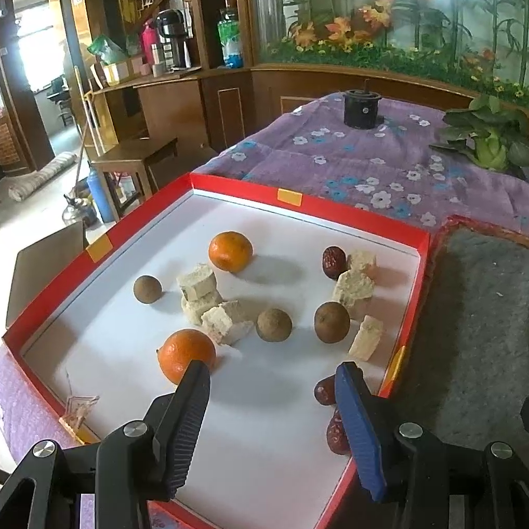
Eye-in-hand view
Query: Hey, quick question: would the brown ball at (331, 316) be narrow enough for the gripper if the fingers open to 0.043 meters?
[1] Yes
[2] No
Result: [1] Yes
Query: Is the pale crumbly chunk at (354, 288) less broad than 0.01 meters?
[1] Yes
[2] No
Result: [2] No
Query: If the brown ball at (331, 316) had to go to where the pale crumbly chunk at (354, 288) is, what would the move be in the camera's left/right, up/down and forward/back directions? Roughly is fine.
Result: Right: 0.02 meters, up: 0.02 meters and forward: 0.01 meters.
